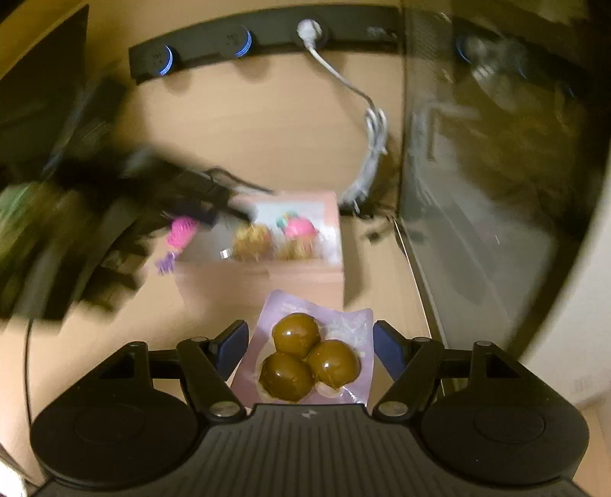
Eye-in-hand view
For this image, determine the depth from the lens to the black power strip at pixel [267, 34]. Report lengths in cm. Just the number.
34.6

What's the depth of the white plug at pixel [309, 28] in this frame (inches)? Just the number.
11.9

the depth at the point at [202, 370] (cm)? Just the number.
7.3

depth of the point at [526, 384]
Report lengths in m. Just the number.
0.054

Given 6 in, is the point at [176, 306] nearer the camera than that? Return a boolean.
False

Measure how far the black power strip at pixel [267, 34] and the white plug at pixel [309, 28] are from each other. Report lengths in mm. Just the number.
87

